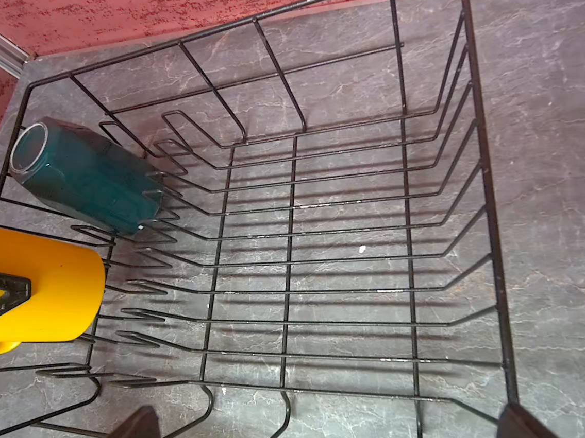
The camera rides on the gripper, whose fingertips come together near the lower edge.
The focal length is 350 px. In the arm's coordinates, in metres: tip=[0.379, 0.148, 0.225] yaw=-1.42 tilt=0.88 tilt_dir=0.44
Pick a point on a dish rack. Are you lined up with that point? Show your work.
Dish rack: pixel (306, 296)
Spot straight below the gripper: (407, 394)
Error right in the image: about -0.091 m
Error up in the image: about 0.078 m
Image right, in the arm's axes = (cos(yaw), sin(yaw)) = (cos(-1.42), sin(-1.42)) = (0.150, -0.989)
Image up, in the arm's axes = (-sin(yaw), cos(yaw)) = (0.989, 0.150)
Move = error right * image right + error up * image up = -0.091 * (0.150, -0.989) + 0.078 * (0.989, 0.150) = (0.063, 0.102) m
New position = tip + move = (0.379, 0.148) + (0.063, 0.102) = (0.442, 0.250) m
Length of the move = sqrt(0.063^2 + 0.102^2) = 0.120 m
Lined up (within 0.02 m)? 0.120 >= 0.02, so no
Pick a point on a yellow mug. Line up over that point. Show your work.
Yellow mug: pixel (62, 268)
Spot straight below the gripper: (407, 394)
Error right in the image: about -0.262 m
Error up in the image: about 0.087 m
Image right, in the arm's axes = (cos(yaw), sin(yaw)) = (cos(-1.42), sin(-1.42)) = (0.150, -0.989)
Image up, in the arm's axes = (-sin(yaw), cos(yaw)) = (0.989, 0.150)
Move = error right * image right + error up * image up = -0.262 * (0.150, -0.989) + 0.087 * (0.989, 0.150) = (0.047, 0.272) m
New position = tip + move = (0.379, 0.148) + (0.047, 0.272) = (0.426, 0.420) m
Length of the move = sqrt(0.047^2 + 0.272^2) = 0.276 m
Already lined up (within 0.02 m)? 0.276 >= 0.02, so no
